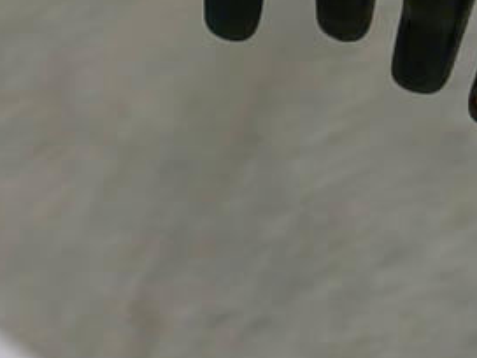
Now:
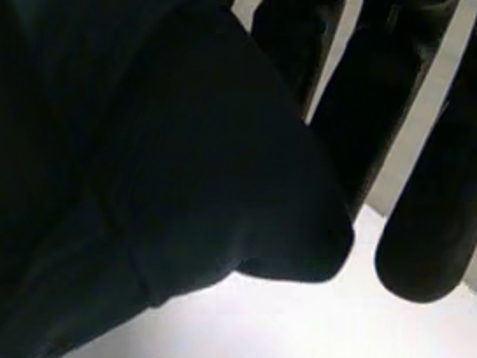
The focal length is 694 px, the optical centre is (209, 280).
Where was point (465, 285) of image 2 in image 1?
out of view
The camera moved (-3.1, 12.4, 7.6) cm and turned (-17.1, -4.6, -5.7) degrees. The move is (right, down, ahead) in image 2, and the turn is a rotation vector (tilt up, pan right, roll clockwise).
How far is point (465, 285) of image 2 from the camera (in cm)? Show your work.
Same point in image 1: out of view, so can't triangulate
Estimated depth ≈ 60.4 cm
